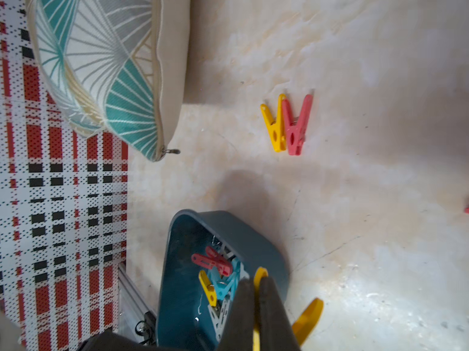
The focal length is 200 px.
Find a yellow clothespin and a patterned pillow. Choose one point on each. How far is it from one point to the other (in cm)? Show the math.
Yellow clothespin: pixel (207, 285), depth: about 28.7 cm
Patterned pillow: pixel (112, 49), depth: about 20.0 cm
Offset across the image: about 26.9 cm
Depth offset = 28.7 - 20.0 = 8.7 cm
Distance = sqrt(offset across the image^2 + depth offset^2) = sqrt(26.9^2 + 8.7^2) = 28.3 cm
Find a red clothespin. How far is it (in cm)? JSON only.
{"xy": [215, 260], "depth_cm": 26.6}
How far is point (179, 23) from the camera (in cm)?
25.3
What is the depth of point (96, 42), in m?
0.200
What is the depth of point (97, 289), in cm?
57.9
